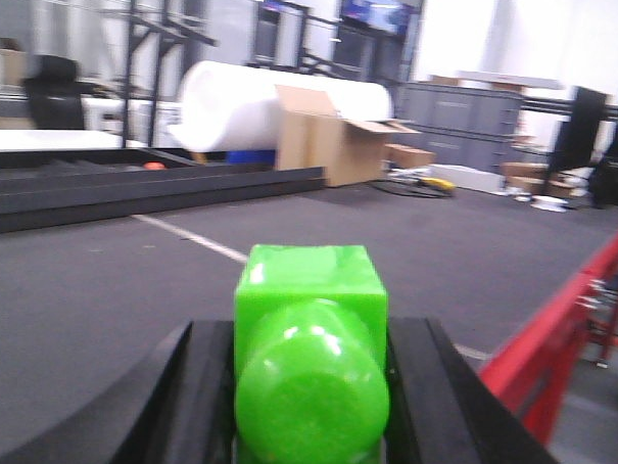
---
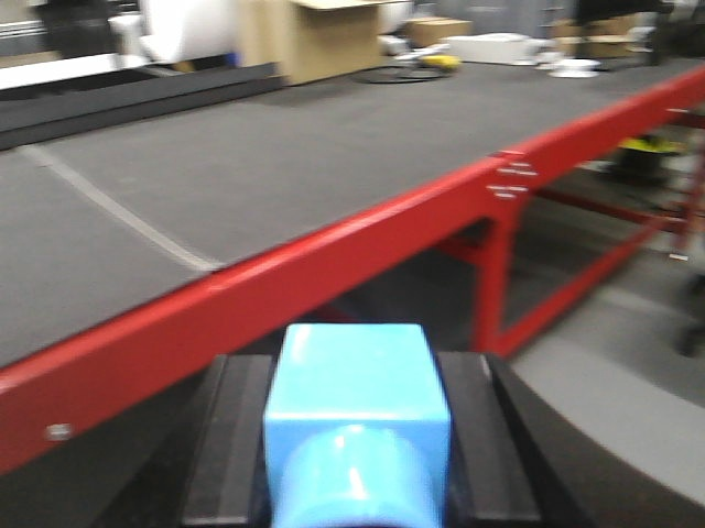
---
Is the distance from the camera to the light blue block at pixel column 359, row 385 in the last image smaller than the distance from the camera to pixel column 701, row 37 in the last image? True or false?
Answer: true
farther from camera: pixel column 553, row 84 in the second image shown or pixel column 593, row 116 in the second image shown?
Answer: pixel column 553, row 84 in the second image shown
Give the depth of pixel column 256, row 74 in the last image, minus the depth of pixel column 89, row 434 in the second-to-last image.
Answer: 1.532 meters
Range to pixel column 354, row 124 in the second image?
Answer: 1.308 meters
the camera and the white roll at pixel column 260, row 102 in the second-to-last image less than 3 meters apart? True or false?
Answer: true
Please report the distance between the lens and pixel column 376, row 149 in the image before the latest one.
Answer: 2.078 meters
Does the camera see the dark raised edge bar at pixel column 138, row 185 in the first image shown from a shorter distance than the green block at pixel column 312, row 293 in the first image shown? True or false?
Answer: false
